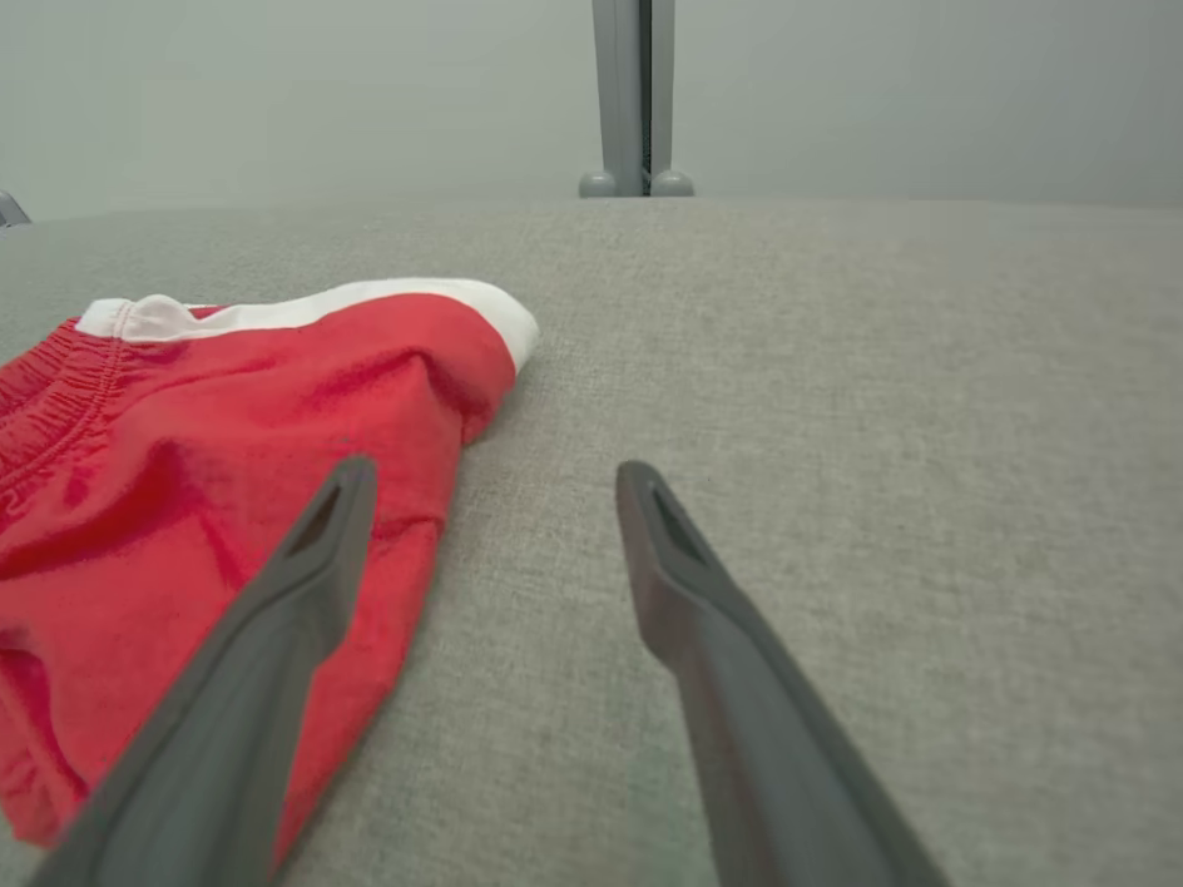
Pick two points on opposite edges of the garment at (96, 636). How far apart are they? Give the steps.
Real size ≈ 14.9 cm
Endpoints: (16, 833), (232, 307)
Size in the image = √((232 - 16)² + (833 - 307)²) = 569 px
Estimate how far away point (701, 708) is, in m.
0.073
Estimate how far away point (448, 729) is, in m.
0.131
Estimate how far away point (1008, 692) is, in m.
0.115
